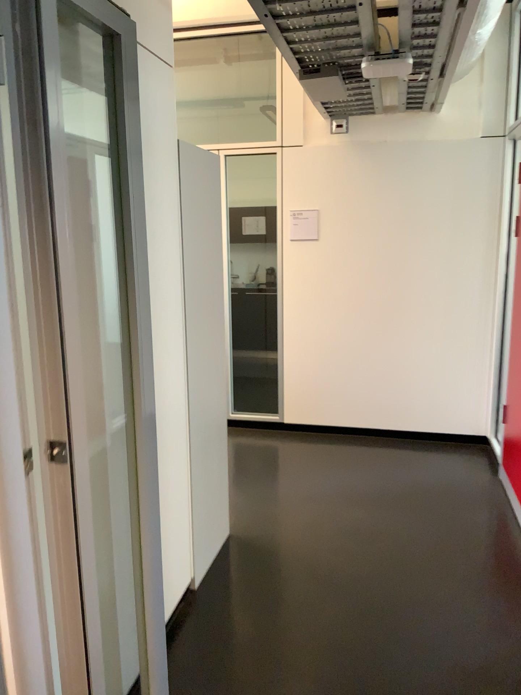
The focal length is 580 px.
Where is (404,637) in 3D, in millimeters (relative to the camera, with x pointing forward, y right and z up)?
(2207, 554, -1140)

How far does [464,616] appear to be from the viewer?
7.66 ft

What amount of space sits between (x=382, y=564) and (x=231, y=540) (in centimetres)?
76

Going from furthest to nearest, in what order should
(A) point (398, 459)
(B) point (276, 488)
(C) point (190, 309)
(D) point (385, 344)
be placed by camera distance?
1. (D) point (385, 344)
2. (A) point (398, 459)
3. (B) point (276, 488)
4. (C) point (190, 309)

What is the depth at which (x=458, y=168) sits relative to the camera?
3961 millimetres

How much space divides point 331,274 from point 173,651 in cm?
284

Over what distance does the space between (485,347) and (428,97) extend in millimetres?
1771

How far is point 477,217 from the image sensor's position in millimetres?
3982

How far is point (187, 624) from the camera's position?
7.52 ft

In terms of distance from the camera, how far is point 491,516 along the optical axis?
318cm

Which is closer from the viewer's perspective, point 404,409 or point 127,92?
point 127,92

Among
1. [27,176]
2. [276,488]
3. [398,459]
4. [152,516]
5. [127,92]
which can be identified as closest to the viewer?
[27,176]

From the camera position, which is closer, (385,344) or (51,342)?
(51,342)

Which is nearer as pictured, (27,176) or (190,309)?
(27,176)

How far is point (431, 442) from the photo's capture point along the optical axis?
434cm

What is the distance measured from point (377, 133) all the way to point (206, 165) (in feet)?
6.63

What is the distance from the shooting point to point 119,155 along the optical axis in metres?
1.64

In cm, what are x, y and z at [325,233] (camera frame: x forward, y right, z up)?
(425, 49, 78)

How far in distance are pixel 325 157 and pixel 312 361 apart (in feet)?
4.94

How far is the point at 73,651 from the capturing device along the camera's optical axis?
1.42 metres

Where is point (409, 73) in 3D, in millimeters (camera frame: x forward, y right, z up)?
(2717, 708, 1255)

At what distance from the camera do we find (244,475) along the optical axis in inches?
147

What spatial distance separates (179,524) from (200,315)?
2.90ft
